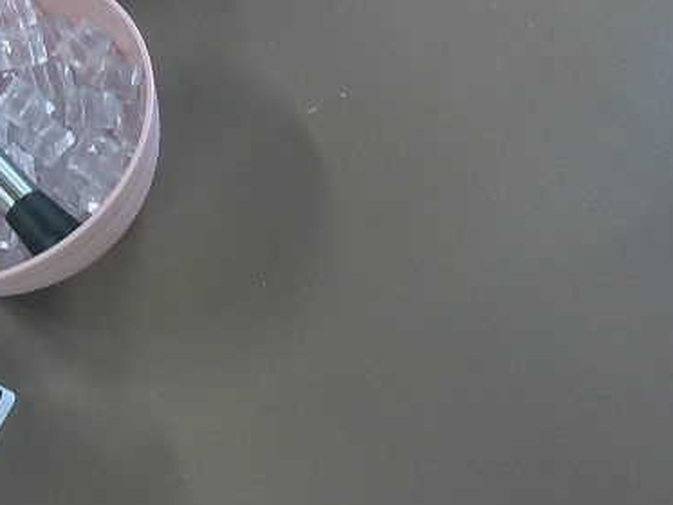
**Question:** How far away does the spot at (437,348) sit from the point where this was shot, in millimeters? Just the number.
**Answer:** 482

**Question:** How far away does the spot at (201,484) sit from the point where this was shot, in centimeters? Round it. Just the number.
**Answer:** 47

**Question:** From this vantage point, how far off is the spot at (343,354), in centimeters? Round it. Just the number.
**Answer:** 49

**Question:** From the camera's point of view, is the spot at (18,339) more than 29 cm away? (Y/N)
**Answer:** Y.

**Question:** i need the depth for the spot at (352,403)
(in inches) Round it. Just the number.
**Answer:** 19

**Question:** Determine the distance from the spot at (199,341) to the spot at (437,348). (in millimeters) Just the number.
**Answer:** 140

